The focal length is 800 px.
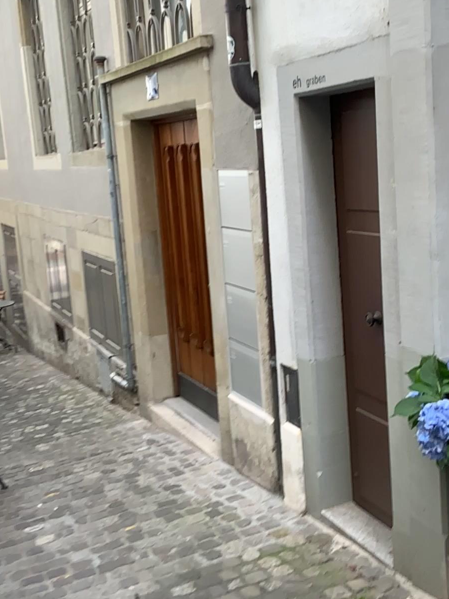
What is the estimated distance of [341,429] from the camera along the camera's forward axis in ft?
12.1

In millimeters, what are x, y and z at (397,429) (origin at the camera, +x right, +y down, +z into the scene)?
(643, 480, 2954)

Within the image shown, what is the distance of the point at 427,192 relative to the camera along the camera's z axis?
104 inches

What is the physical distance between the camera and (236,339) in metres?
4.39

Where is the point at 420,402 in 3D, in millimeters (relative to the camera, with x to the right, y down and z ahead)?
(626, 330, 2541)

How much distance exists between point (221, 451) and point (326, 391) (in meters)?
1.37

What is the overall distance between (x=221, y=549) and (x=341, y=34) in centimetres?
229

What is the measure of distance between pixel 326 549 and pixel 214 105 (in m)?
2.34

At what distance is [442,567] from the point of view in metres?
2.85

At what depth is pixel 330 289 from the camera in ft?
11.7

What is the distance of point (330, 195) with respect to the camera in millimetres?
3491

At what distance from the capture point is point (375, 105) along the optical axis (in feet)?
9.43

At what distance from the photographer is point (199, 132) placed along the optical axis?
15.1ft

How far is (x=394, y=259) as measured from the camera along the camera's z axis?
2849 millimetres

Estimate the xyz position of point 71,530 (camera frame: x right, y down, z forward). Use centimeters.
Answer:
(-78, 117, 414)
